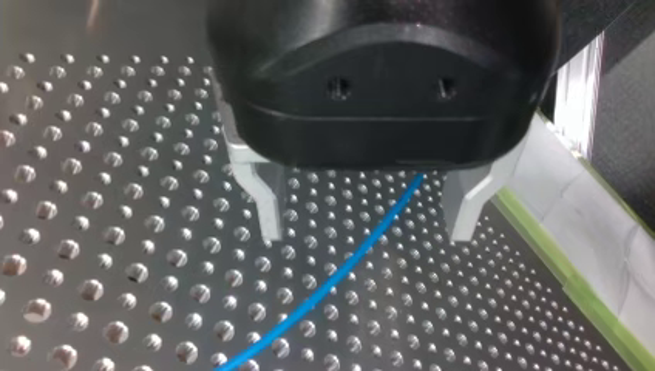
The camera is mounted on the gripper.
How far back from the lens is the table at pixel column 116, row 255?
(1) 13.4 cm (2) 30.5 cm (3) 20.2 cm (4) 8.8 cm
(3) 20.2 cm
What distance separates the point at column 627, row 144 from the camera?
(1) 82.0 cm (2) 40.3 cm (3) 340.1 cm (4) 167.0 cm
(1) 82.0 cm
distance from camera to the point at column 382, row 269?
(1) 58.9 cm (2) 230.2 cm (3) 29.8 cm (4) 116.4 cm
(3) 29.8 cm
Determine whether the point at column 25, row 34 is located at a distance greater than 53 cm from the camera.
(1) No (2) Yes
(1) No
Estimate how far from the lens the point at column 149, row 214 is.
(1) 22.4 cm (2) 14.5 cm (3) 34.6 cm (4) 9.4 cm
(1) 22.4 cm
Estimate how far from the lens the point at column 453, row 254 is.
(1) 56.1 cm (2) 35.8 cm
(2) 35.8 cm
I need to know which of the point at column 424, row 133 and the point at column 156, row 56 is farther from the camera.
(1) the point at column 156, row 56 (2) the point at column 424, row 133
(1) the point at column 156, row 56
